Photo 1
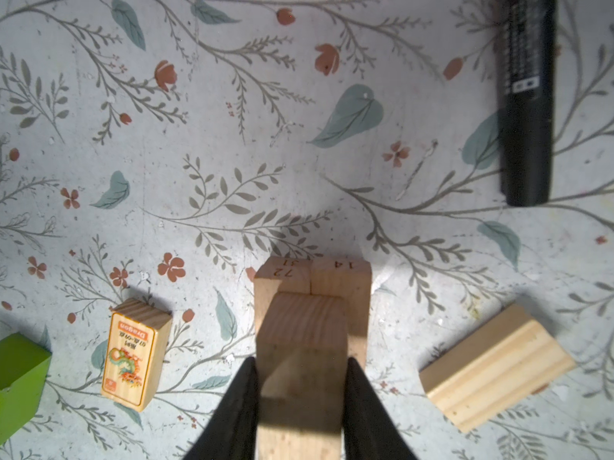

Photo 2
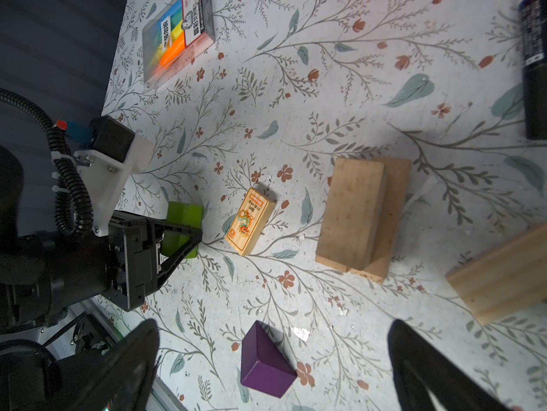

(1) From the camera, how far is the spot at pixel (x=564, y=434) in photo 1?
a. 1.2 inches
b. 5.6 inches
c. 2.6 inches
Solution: b
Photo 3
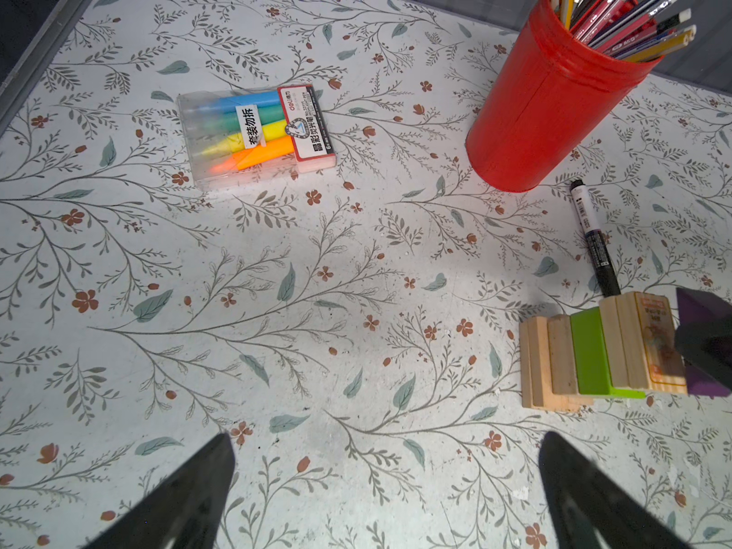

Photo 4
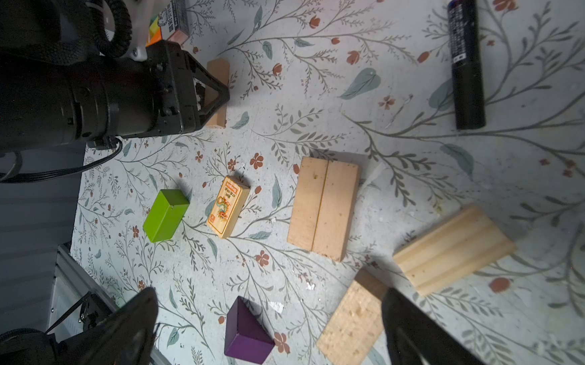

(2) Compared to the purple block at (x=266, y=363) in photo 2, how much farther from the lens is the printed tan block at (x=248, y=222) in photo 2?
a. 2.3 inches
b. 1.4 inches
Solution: b
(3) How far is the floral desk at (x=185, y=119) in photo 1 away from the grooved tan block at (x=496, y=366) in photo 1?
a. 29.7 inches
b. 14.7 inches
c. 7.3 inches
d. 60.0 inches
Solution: c
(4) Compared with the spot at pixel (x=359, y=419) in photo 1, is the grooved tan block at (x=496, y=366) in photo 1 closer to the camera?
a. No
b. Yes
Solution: a
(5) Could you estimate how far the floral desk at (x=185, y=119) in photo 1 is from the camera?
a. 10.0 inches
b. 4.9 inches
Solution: b
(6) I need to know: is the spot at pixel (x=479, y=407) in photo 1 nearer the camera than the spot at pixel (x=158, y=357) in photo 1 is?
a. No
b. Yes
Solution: b
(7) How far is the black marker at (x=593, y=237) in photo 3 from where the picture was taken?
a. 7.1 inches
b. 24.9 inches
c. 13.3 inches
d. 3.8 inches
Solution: c
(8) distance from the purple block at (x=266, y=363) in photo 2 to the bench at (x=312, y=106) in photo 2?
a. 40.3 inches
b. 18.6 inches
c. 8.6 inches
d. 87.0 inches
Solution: c
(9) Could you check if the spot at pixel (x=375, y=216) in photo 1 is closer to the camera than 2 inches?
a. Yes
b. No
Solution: b
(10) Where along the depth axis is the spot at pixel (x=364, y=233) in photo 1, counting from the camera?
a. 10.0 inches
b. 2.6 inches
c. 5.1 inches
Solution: c
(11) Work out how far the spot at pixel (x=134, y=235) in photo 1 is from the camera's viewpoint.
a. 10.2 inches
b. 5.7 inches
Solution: b
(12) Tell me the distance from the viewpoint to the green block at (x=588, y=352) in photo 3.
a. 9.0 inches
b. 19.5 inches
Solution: a
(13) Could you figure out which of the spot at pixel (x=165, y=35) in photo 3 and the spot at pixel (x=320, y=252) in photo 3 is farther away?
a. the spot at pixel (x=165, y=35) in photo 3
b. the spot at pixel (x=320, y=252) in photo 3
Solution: a
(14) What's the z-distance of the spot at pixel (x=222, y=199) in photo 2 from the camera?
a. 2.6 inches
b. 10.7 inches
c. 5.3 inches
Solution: b
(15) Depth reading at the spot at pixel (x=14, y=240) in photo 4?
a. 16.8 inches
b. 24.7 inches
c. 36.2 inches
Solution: a
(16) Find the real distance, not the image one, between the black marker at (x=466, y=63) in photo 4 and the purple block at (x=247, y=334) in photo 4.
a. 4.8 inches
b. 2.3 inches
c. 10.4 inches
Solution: c
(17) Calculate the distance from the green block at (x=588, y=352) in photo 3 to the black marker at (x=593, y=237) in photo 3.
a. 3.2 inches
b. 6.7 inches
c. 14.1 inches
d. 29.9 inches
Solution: b
